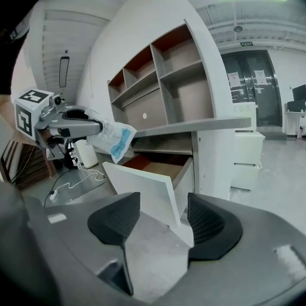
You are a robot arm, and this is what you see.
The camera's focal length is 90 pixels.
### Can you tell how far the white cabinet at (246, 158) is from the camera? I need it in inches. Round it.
21 in

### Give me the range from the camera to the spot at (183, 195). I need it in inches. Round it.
6 in

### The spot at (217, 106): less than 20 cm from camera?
no

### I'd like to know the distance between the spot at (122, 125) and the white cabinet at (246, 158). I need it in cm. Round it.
93 cm

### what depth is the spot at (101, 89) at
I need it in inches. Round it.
45 in

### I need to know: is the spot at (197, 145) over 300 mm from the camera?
no

